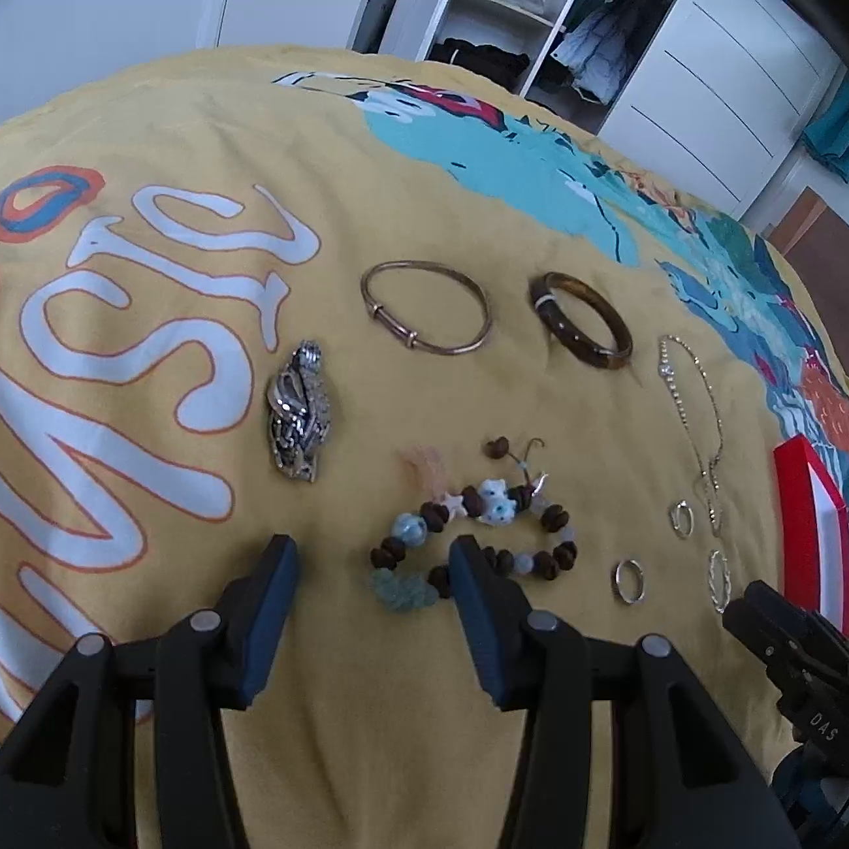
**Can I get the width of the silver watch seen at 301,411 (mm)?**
21 mm

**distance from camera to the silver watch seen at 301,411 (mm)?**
130 mm

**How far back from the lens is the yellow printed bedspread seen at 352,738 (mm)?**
85 mm

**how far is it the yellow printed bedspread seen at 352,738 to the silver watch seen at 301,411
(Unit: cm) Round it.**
10 cm

